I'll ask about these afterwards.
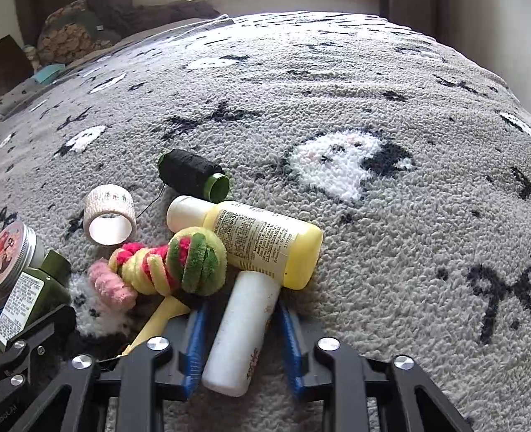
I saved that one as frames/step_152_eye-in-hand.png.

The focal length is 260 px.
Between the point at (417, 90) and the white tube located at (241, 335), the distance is 326 millimetres.
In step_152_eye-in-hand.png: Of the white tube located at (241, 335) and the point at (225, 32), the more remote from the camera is the point at (225, 32).
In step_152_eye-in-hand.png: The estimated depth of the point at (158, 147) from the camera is 205 millimetres.
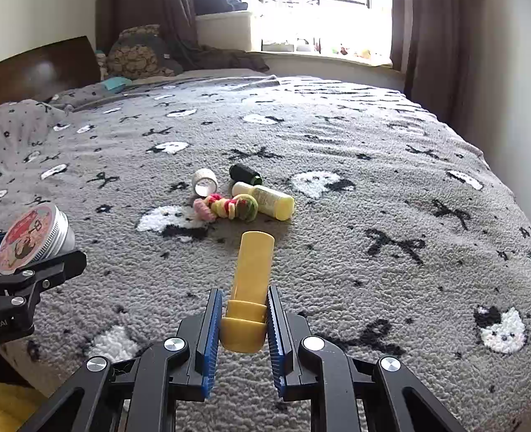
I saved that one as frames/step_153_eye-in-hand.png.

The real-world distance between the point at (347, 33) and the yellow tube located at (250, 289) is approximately 2485 millimetres.
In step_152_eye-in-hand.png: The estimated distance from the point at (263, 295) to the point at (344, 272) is 45 millimetres.
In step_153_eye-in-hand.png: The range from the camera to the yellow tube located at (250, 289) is 110 millimetres.
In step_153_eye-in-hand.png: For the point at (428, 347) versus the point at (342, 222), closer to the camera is the point at (428, 347).
